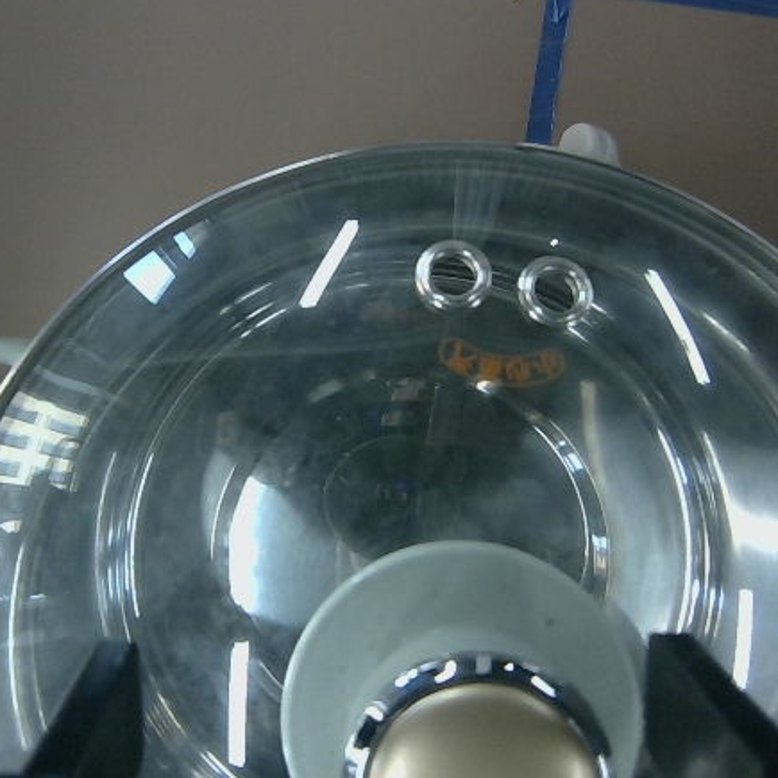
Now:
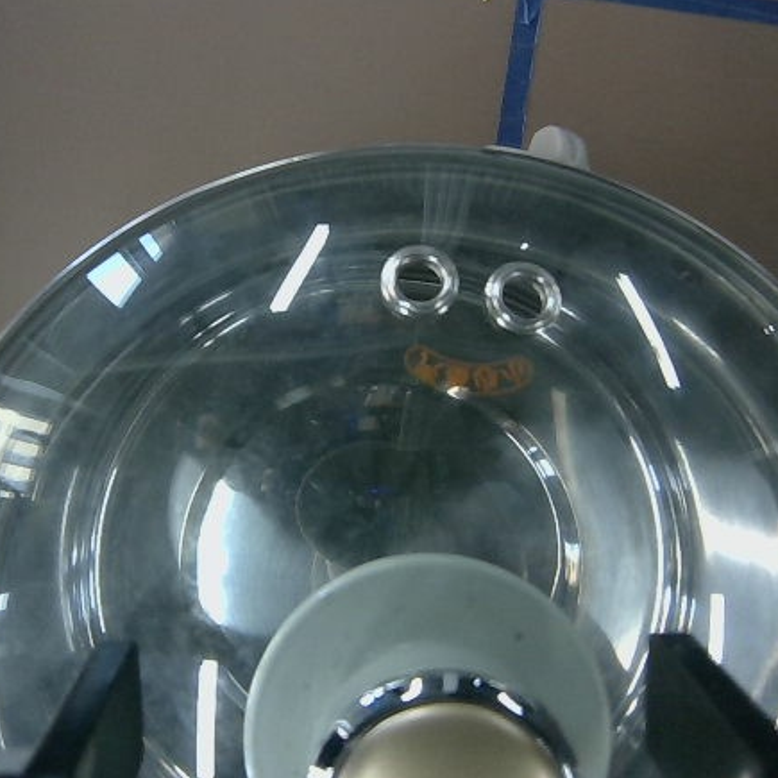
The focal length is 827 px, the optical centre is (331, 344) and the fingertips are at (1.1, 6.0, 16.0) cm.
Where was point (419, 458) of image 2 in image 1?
[447, 451]
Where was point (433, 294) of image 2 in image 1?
[466, 288]
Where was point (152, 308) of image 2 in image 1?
[191, 301]
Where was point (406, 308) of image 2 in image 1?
[440, 301]
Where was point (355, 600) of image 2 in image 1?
[389, 585]
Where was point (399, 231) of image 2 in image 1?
[430, 227]
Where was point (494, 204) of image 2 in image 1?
[525, 200]
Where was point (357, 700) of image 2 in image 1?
[392, 682]
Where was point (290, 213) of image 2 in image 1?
[321, 210]
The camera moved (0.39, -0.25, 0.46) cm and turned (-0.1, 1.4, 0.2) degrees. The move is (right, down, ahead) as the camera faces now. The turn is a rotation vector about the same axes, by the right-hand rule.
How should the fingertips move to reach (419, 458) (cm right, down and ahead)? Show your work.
In image 1: (447, 451)
Lens distortion: small
With the camera's turn undone = (447, 451) rotated by (0.1, -1.4, -0.2) degrees = (427, 449)
Disparity in y = 449 − 458 = -9 px, too small to triangulate
Estimated depth ≈ 26.2 cm
Right of the camera = (x − centre x) × depth / focal length = (419 − 331) × 26.2 / 827 = 2.8 cm
Down from the camera = (y − centre y) × depth / focal length = (458 − 344) × 26.2 / 827 = 3.6 cm
Offset = (right, down, depth) − fingertips = (2.8, 3.6, 26.2) − (1.1, 6.0, 16.0) = (1.7, -2.4, 10.2) cm
Is that point where the fingertips would close? no
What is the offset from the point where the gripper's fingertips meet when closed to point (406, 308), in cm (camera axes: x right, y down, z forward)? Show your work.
In image 1: (440, 301)
Lens distortion: small
With the camera's turn undone = (440, 301) rotated by (0.1, -1.4, -0.2) degrees = (419, 299)
Disparity in x = 419 − 406 = 13 px
Pixels from centre = 419 − 331 = 88 px
Depth = (focal length × move right − pixels from centre × move ahead) / disparity = (827 × 0.39 − 88 × 0.46) / 13 = (322.53 − 40.48) / 13 = 282.05 / 13 = 21.7 cm
Right of the camera = (x − centre x) × depth / focal length = (406 − 331) × 21.7 / 827 = 2.0 cm
Down from the camera = (y − centre y) × depth / focal length = (308 − 344) × 21.7 / 827 = -0.9 cm
Offset = (right, down, depth) − fingertips = (2.0, -0.9, 21.7) − (1.1, 6.0, 16.0) = (0.9, -6.9, 5.7) cm
Is that point where the fingertips would close? no
